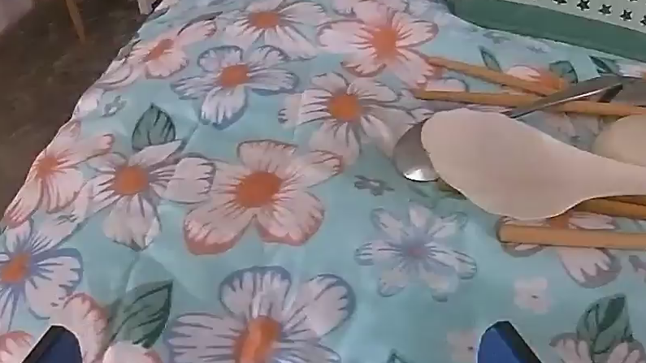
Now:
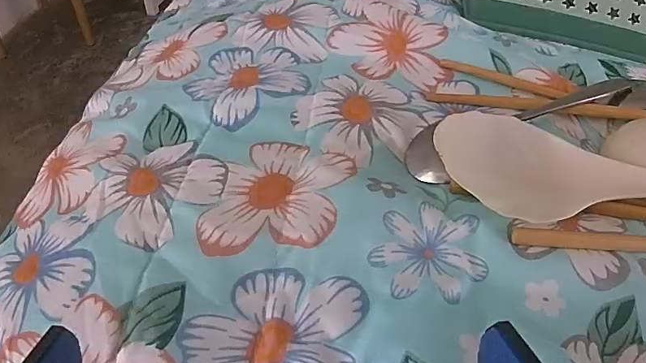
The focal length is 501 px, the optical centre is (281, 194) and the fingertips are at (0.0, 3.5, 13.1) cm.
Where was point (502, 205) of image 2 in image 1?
[491, 203]
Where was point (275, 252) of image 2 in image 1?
[262, 250]
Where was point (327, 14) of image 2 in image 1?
[316, 11]
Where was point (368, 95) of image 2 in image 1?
[357, 92]
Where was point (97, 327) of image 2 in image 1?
[85, 326]
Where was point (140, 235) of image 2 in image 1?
[127, 233]
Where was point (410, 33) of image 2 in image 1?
[400, 30]
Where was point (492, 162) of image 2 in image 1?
[481, 159]
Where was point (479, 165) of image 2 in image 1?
[468, 162]
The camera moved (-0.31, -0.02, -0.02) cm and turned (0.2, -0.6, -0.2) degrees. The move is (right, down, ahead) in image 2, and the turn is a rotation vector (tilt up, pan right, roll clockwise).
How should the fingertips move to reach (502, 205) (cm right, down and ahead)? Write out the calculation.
Same point in image 1: (491, 203)
Lens distortion: too large to triangulate
Estimated depth ≈ 19.0 cm
Right of the camera ≈ 9.0 cm
Down from the camera ≈ 0.5 cm
Offset = (right, down, depth) - fingertips = (9.0, 0.5, 19.0) - (0.0, 3.5, 13.1) = (9.0, -3.0, 5.9) cm
Between the fingers? no
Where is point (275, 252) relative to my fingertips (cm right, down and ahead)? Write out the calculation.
Same point in image 1: (262, 250)
Lens distortion: small
Without the rotation = (262, 250) rotated by (-0.2, 0.6, 0.2) degrees = (267, 252)
Parallax in x = 267 - 275 = -8 px, too small to triangulate
Estimated depth ≈ 19.7 cm
Right of the camera = (x - centre x) · depth / focal length = (275 - 281) · 19.7 / 501 = -0.2 cm
Down from the camera = (y - centre y) · depth / focal length = (252 - 194) · 19.7 / 501 = 2.3 cm
Offset = (right, down, depth) - fingertips = (-0.2, 2.3, 19.7) - (0.0, 3.5, 13.1) = (-0.2, -1.2, 6.6) cm
Between the fingers? no
